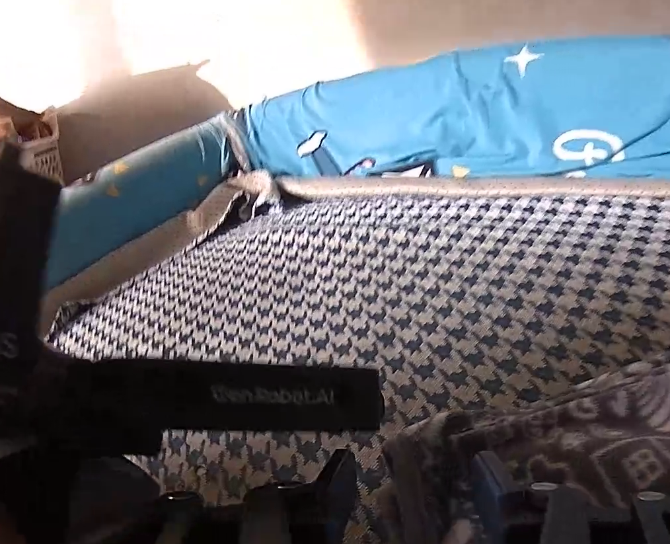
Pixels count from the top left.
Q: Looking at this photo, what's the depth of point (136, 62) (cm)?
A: Point (136, 62) sits about 90.2 cm away.
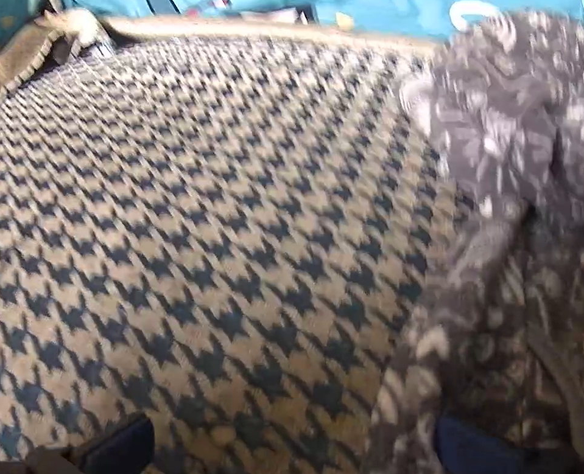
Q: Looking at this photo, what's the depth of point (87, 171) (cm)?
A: Point (87, 171) sits about 28.2 cm away.
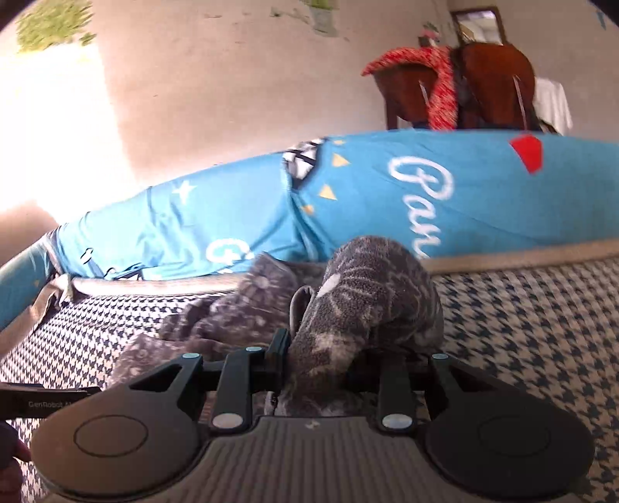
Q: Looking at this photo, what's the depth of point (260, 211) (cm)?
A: Point (260, 211) sits about 39.4 cm away.
